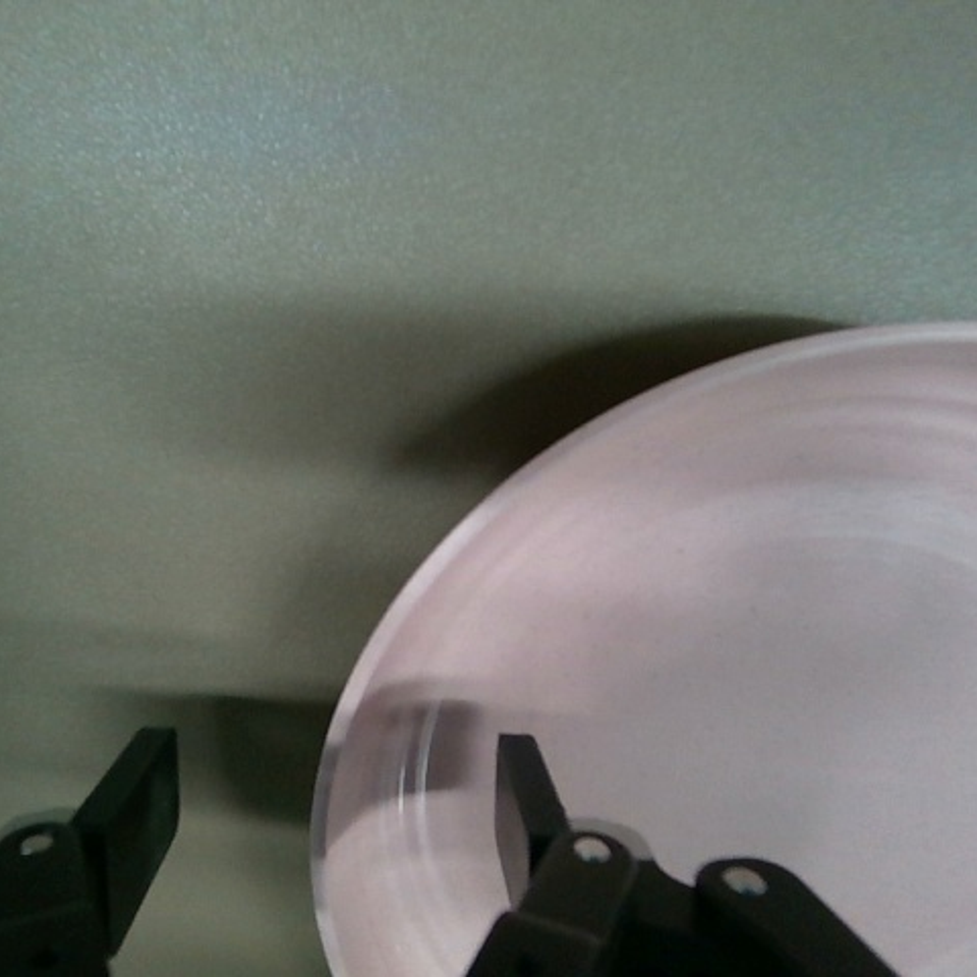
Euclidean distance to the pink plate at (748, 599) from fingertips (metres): 0.092
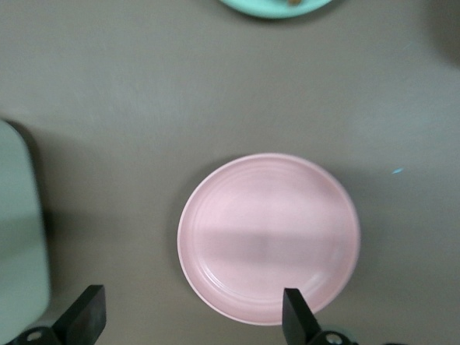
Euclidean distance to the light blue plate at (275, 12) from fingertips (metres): 0.288
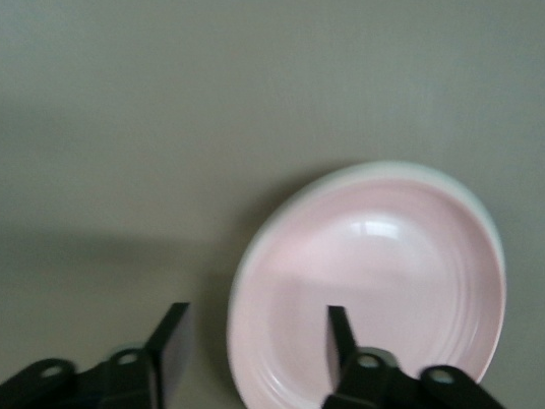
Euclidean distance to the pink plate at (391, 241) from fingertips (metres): 0.124
